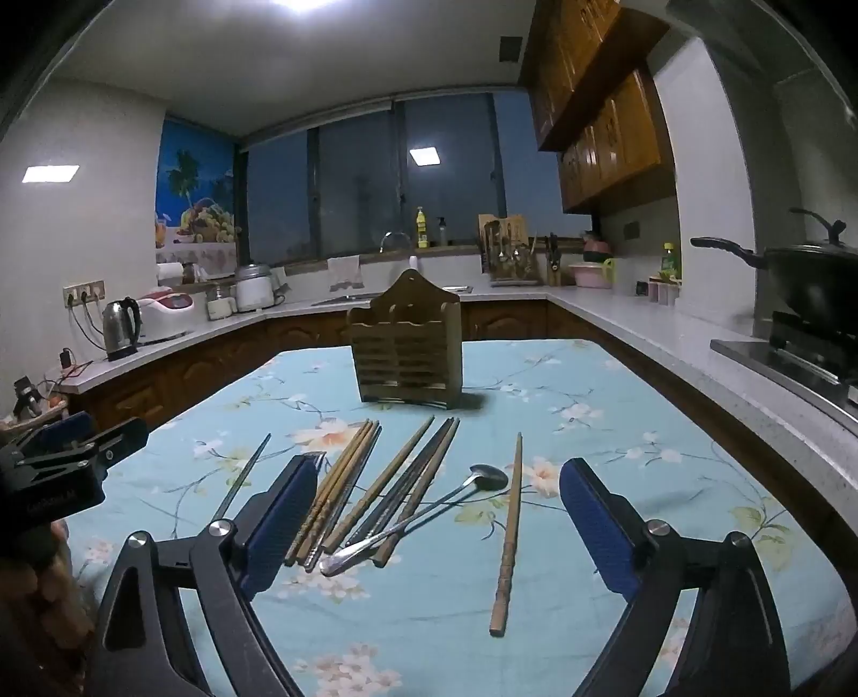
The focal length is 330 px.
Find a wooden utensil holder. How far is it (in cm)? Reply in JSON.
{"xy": [406, 342], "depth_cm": 43.1}
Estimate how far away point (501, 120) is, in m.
1.757
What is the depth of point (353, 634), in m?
0.138
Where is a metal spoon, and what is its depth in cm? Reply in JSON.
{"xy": [487, 477], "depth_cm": 27.9}
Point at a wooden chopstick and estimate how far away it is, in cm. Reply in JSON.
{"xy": [359, 509], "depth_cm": 24.9}
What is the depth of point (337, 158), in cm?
197.6
